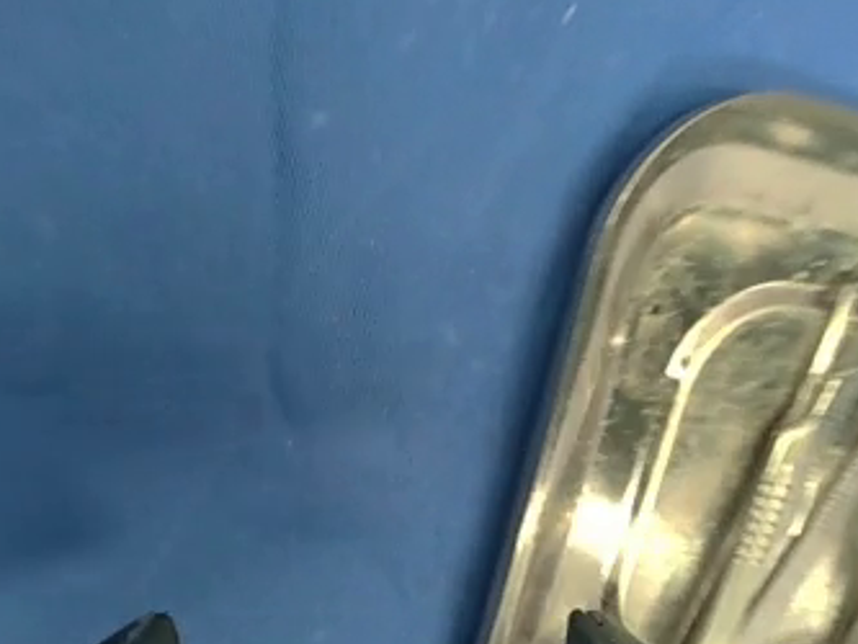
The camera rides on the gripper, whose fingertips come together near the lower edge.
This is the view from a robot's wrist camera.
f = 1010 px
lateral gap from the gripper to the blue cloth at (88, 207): left: 1.6 inches
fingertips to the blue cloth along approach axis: 1.8 inches
